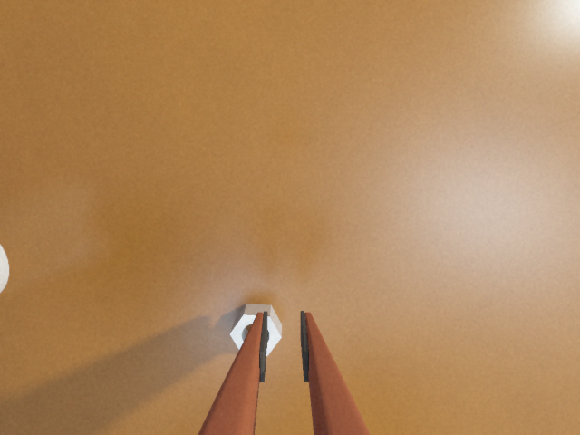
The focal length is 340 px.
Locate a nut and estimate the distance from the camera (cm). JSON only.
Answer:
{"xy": [248, 318], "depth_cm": 19.0}

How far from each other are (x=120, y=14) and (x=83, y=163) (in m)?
0.079

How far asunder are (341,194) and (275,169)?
0.039 m

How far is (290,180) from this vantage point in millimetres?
185

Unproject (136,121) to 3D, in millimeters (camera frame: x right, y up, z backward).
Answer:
(-81, 51, -178)

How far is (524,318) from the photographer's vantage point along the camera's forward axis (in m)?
0.205

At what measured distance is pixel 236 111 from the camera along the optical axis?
0.579 feet

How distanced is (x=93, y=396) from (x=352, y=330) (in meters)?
0.173

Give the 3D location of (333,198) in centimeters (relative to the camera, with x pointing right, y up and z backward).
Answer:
(2.4, 1.1, -18.7)

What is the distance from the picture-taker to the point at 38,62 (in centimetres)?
17.1

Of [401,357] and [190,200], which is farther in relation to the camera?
[401,357]

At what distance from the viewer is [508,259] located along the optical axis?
196 millimetres

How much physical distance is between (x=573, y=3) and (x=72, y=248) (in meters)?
0.294

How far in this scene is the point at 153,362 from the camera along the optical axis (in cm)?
21.3

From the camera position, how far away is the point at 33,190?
0.187m

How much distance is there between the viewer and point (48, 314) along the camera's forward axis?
0.205 metres

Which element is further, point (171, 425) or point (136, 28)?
point (171, 425)

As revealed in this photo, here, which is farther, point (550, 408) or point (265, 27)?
point (550, 408)
